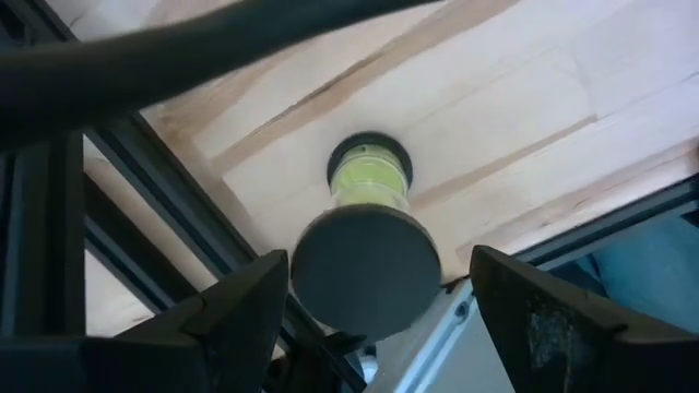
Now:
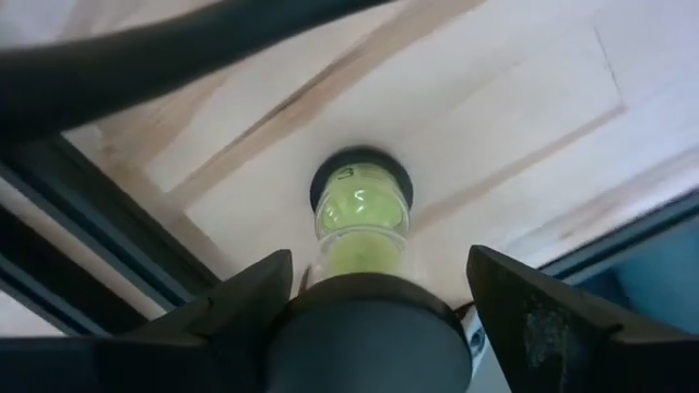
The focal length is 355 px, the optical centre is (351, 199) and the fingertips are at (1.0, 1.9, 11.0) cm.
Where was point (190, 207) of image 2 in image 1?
[228, 175]
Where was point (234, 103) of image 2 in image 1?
[275, 88]
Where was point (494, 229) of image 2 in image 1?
[482, 214]
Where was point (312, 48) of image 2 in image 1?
[344, 47]
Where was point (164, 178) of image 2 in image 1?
[208, 147]
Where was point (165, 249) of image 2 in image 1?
[204, 209]
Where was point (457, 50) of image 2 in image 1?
[459, 59]
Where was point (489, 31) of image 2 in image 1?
[486, 46]
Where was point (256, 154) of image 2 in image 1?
[287, 132]
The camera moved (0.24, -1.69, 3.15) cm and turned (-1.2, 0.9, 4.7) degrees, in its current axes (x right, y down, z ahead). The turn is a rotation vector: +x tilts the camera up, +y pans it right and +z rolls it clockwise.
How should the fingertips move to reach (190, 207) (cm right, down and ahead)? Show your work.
Match in image 1: (228, 175)
Lens distortion: small
With the camera's turn undone = (228, 175) rotated by (1.2, -0.9, -4.7) degrees = (220, 178)
Shift in x = 220 - 190 = 30 px
Pixels from centre = 220 - 351 = -131 px
Depth = (focal length * move right - pixels from centre * move ahead) / shift = (355 * 0.24 - (-131) * 3.15) / 30 = (85.2 - (-412.65)) / 30 = 497.85 / 30 = 16.6 cm
Right of the camera = (x - centre x) * depth / focal length = (190 - 351) * 16.6 / 355 = -7.5 cm
Down from the camera = (y - centre y) * depth / focal length = (207 - 199) * 16.6 / 355 = 0.4 cm
From the fingertips = (right, down, depth) - fingertips = (-7.5, 0.4, 16.6) - (1.0, 1.9, 11.0) = (-8.5, -1.5, 5.6) cm
Between the fingers? no
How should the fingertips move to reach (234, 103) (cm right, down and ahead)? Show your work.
Match in image 1: (275, 88)
Lens distortion: small
With the camera's turn undone = (275, 88) rotated by (1.2, -0.9, -4.7) degrees = (259, 86)
Shift in x = 259 - 234 = 25 px
Pixels from centre = 259 - 351 = -92 px
Depth = (focal length * move right - pixels from centre * move ahead) / shift = (355 * 0.24 - (-92) * 3.15) / 25 = (85.2 - (-289.8)) / 25 = 375 / 25 = 15.0 cm
Right of the camera = (x - centre x) * depth / focal length = (234 - 351) * 15.0 / 355 = -4.9 cm
Down from the camera = (y - centre y) * depth / focal length = (103 - 199) * 15.0 / 355 = -4.1 cm
From the fingertips = (right, down, depth) - fingertips = (-4.9, -4.1, 15.0) - (1.0, 1.9, 11.0) = (-5.9, -6.0, 4.0) cm
Between the fingers? no
